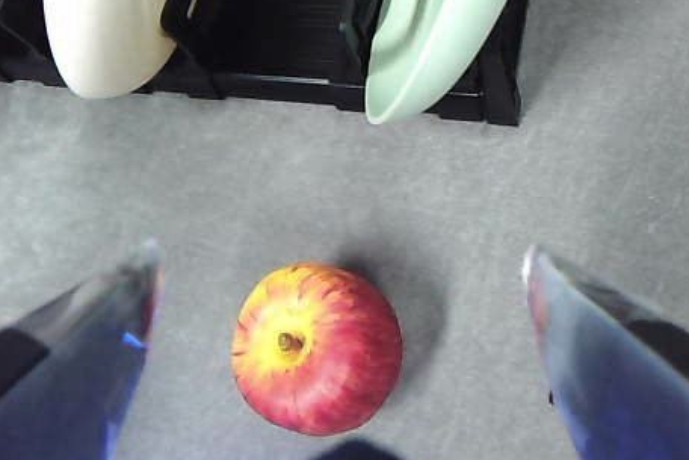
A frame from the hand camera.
jaw alignment to the apple located at (319, 333) = 0.010 metres left, then 0.100 metres down
end effector to the apple located at (319, 333) axial = 0.110 metres
